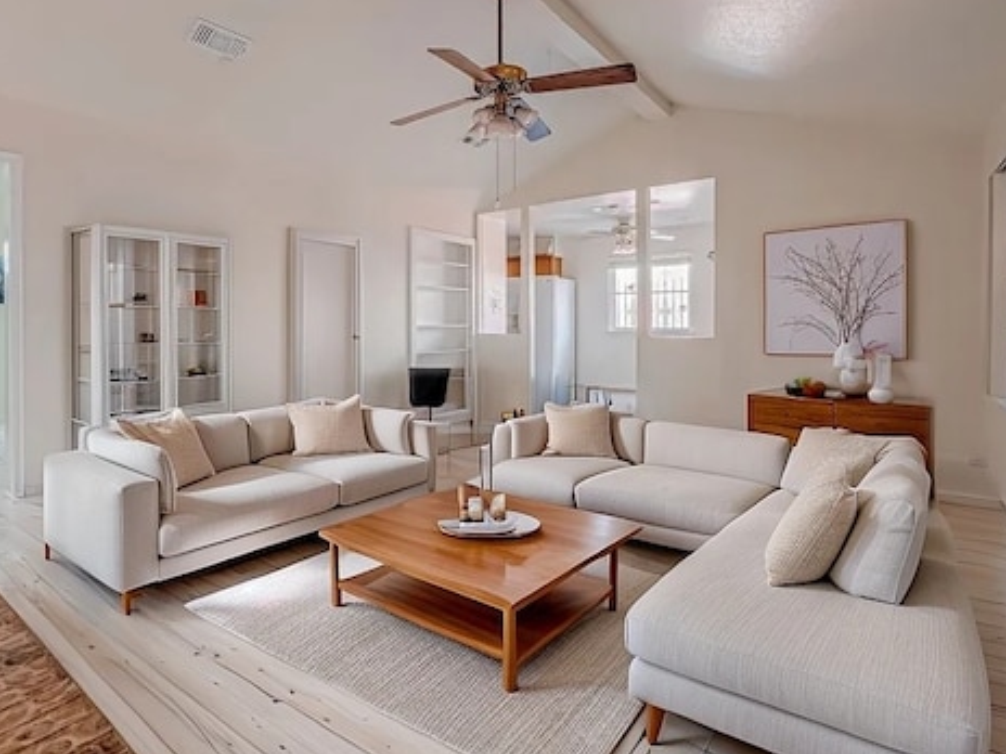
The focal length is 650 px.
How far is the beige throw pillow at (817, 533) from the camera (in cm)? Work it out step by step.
Opposite edges: (837, 479), (784, 586)
Real size ≈ 37.8 cm
Size in pixels = √((837 - 784)² + (586 - 479)²) = 119 px
Depth = focal length · real size / size in pixels = 650 · 37.8 / 119 = 206.5 cm
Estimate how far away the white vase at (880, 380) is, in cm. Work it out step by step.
Opposite edges: (880, 350), (880, 403)
Real size ≈ 37.2 cm
Size in pixels = 403 - 350 = 53 px
Depth = focal length · real size / size in pixels = 650 · 37.2 / 53 = 456.2 cm
